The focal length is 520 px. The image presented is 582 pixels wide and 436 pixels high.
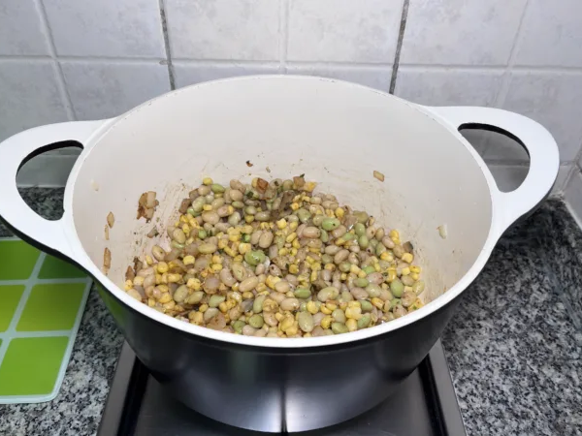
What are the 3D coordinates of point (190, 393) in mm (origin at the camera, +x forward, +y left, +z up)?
(512, 98, -172)

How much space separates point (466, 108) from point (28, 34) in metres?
0.55

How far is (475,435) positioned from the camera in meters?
0.64

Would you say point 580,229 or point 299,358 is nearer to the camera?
point 299,358

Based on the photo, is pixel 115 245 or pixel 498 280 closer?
pixel 115 245

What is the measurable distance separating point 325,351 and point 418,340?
4.0 inches

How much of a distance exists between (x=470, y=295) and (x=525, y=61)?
1.11 ft

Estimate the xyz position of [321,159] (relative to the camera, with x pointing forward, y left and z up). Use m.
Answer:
(0.75, -0.04, 0.08)

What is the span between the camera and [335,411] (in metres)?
0.51

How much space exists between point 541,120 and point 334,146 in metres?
0.31

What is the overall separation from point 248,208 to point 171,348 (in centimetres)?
35

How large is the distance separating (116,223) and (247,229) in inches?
7.3

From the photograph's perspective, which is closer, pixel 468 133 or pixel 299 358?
pixel 299 358

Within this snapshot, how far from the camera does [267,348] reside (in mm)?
379

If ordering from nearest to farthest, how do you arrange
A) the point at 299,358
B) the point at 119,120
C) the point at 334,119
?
the point at 299,358 → the point at 119,120 → the point at 334,119

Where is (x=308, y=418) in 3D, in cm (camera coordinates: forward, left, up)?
(52, -2, -20)

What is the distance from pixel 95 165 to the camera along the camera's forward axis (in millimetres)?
558

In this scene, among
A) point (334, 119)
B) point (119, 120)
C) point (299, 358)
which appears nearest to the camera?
point (299, 358)

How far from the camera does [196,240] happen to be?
74 cm

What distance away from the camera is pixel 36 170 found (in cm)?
81

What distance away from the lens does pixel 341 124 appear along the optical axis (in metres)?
0.69

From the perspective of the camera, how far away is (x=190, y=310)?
667 millimetres

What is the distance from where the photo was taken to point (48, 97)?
72cm
